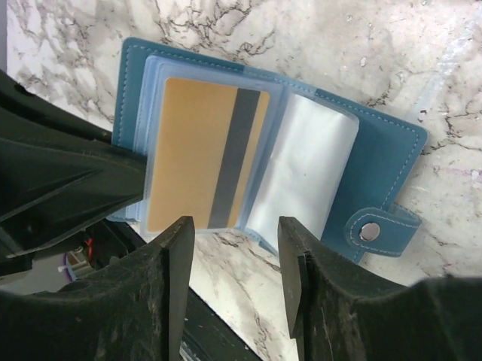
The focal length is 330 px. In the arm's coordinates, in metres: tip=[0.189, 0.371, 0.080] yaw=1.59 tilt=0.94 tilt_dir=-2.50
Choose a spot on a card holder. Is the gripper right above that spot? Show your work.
Card holder: at (266, 150)
Spot straight below the gripper: (282, 207)
Offset right in the picture ≈ -0.009 m
Offset up in the picture ≈ 0.031 m
Picture right, in the arm's axes = (cos(yaw), sin(yaw)) = (cos(1.59), sin(1.59)) = (-0.019, 1.000)
Picture up, in the arm's axes = (-sin(yaw), cos(yaw)) = (-1.000, -0.019)
Move = offset right * picture right + offset up * picture up = -0.009 * (-0.019, 1.000) + 0.031 * (-1.000, -0.019) = (-0.031, -0.010) m
New position = tip + move = (0.189, 0.371) + (-0.031, -0.010) = (0.158, 0.361) m
Distance to move = sqrt((-0.031)^2 + (-0.010)^2) = 0.033 m
Lined up (within 0.02 m)? 0.033 >= 0.02, so no
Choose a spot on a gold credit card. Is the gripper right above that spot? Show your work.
Gold credit card: at (212, 113)
Spot straight below the gripper: (282, 207)
Offset right in the picture ≈ -0.019 m
Offset up in the picture ≈ 0.050 m
Picture right, in the arm's axes = (cos(yaw), sin(yaw)) = (cos(1.59), sin(1.59)) = (-0.019, 1.000)
Picture up, in the arm's axes = (-sin(yaw), cos(yaw)) = (-1.000, -0.019)
Move = offset right * picture right + offset up * picture up = -0.019 * (-0.019, 1.000) + 0.050 * (-1.000, -0.019) = (-0.050, -0.020) m
New position = tip + move = (0.189, 0.371) + (-0.050, -0.020) = (0.139, 0.351) m
Distance to move = sqrt((-0.050)^2 + (-0.020)^2) = 0.054 m
Lined up (within 0.02 m)? 0.054 >= 0.02, so no
